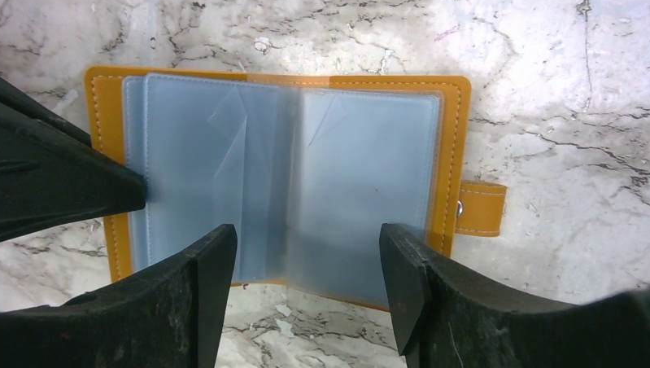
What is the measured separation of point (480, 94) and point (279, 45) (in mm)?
92

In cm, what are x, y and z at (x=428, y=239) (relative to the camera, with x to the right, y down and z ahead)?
(4.3, 2.3, 14.8)

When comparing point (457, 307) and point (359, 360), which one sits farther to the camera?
point (359, 360)

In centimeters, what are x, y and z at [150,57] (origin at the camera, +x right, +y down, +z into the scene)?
(-9.0, -6.6, 18.2)

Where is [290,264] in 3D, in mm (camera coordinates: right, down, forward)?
(-17, 39, 171)

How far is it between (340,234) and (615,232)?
0.113m

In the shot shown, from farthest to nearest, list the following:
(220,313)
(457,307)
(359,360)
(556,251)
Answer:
(359,360), (556,251), (220,313), (457,307)

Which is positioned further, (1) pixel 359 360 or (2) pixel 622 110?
(1) pixel 359 360

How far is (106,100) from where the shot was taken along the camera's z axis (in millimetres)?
135

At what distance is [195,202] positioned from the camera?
0.500 feet

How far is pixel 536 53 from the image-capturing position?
0.457 ft

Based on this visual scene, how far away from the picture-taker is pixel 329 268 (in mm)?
162

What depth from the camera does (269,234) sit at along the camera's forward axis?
0.544 feet

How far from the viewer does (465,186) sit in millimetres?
152

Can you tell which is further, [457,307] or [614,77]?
[614,77]

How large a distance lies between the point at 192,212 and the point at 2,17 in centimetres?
17.4

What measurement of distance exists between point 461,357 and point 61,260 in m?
0.250

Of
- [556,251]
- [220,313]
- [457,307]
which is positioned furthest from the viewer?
[556,251]

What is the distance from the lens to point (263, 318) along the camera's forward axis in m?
0.192

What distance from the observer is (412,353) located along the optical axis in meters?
0.102

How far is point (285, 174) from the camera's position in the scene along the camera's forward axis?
0.525 feet

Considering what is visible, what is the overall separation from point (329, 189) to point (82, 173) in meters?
0.095

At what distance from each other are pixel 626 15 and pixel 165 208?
7.70 inches
